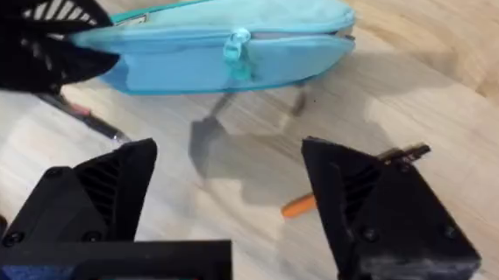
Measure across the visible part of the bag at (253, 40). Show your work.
Actual size ≈ 17.8 cm
Endpoints: (119, 60), (351, 26)
Apparent size = √((351 - 119)² + (60 - 26)²) = 234 px
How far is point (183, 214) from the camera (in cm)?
34.4
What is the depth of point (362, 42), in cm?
28.9
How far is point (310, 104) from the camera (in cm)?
30.4
